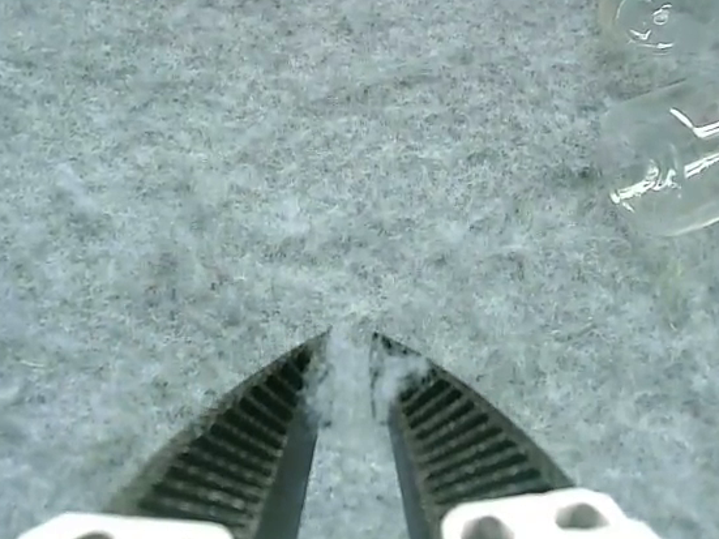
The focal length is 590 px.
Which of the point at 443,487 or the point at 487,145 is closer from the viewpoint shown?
the point at 443,487

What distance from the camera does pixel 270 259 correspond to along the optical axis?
0.173 meters

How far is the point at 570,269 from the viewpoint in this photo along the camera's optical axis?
0.180m

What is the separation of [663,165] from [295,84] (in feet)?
0.411

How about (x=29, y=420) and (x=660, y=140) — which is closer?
(x=29, y=420)

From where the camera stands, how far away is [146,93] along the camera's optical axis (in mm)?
187

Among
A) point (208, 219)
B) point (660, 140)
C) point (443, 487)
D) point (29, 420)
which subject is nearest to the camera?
point (443, 487)

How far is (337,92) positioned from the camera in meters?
0.193

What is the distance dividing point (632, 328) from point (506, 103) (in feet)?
0.273

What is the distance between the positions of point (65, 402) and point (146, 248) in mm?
46

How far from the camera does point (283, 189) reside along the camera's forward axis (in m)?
0.180

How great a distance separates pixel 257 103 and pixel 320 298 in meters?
0.068

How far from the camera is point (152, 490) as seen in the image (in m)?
0.084

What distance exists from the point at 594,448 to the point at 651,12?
0.527 ft

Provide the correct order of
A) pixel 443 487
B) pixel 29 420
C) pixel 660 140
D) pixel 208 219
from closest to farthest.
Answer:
pixel 443 487
pixel 29 420
pixel 208 219
pixel 660 140

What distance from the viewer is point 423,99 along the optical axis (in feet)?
0.641

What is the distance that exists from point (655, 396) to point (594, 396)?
18mm

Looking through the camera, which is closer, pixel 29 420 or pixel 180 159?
pixel 29 420

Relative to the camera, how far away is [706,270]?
183 millimetres

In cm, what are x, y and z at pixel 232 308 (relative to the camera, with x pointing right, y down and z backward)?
(-3.6, 1.1, -16.7)

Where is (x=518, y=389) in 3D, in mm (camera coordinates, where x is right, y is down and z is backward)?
(45, 34, -166)

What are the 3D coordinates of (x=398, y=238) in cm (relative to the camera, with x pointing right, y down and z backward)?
(1.2, -1.0, -17.8)

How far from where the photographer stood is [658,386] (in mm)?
170
